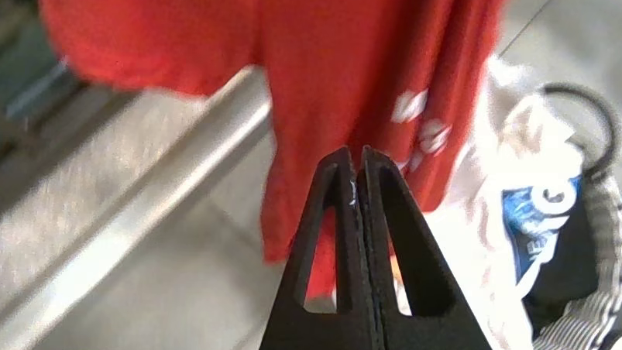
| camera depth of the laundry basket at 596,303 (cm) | 61 |
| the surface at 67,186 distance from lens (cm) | 66 |
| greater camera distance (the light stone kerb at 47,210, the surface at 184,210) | surface at 184,210 |
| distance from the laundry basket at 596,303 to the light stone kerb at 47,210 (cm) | 70 |
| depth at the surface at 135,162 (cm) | 68 |
